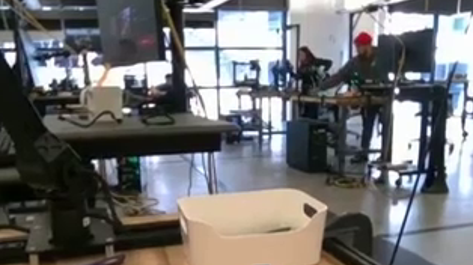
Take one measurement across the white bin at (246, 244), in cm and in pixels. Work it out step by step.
Real span ~ 19.3 cm
Edges: (182, 239), (325, 225)
Span in pixels = sqrt((325 - 182)**2 + (239 - 225)**2) = 144 px
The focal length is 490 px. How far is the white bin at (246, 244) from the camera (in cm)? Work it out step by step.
Distance from the camera = focal length * real span / span in pixels = 490 * 19.3 / 144 = 65.7 cm
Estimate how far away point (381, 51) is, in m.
4.321
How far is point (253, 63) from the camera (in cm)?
523.9
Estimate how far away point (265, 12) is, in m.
5.295
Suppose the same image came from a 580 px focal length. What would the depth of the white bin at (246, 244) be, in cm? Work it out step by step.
Distance from the camera = focal length * real span / span in pixels = 580 * 19.3 / 144 = 77.7 cm
